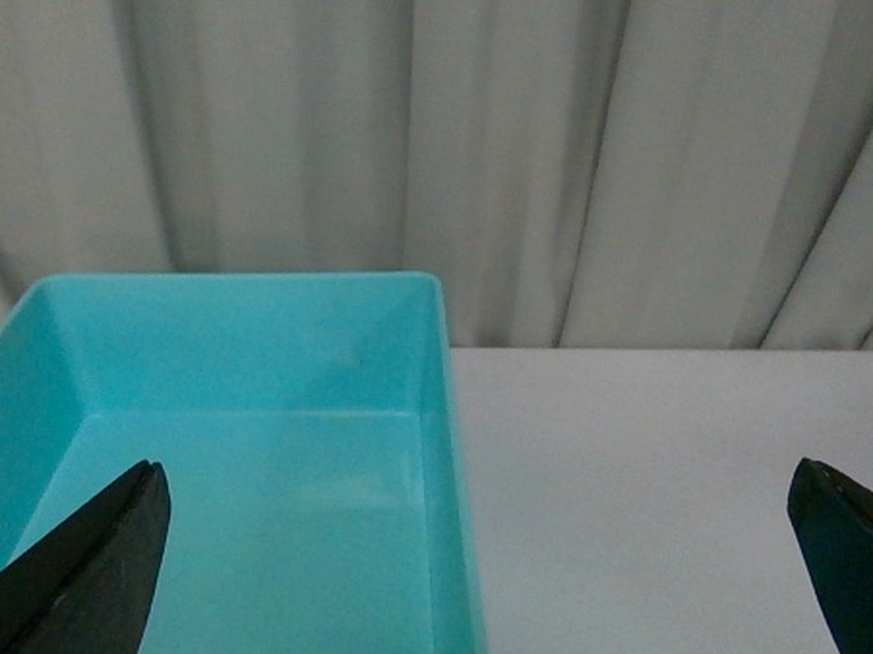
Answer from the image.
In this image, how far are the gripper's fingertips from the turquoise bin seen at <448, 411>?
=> Distance is 25.8 cm.
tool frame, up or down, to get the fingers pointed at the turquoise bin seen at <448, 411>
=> Go down.
